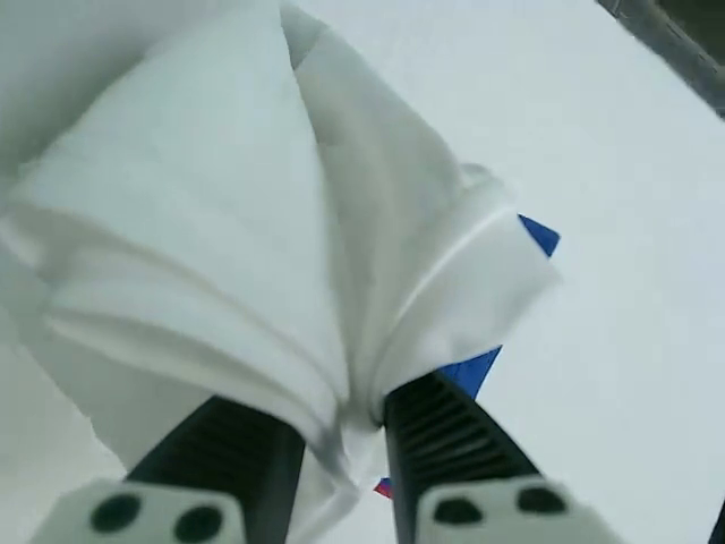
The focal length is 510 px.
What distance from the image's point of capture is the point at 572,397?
1.043 feet

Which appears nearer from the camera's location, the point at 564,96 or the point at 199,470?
the point at 199,470

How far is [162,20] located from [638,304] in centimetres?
31.4

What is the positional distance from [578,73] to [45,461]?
0.346 m

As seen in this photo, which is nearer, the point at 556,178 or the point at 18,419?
the point at 18,419

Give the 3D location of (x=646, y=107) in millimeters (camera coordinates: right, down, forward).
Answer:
(173, -105, 327)

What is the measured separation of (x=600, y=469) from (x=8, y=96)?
0.377 meters

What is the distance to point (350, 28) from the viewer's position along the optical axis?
26.2cm

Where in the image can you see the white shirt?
(228, 227)

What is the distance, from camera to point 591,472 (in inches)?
12.84

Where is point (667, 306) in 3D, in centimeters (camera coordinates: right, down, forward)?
(19.4, 2.3, 33.9)

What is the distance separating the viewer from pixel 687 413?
35.0 centimetres

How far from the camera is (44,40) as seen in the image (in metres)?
0.218

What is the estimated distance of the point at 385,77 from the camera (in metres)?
0.269

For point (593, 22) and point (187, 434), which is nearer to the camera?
point (187, 434)

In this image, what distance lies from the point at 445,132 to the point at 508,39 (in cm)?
6.8

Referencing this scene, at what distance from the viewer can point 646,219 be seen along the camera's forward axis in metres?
0.330

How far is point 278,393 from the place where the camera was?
11.2 cm
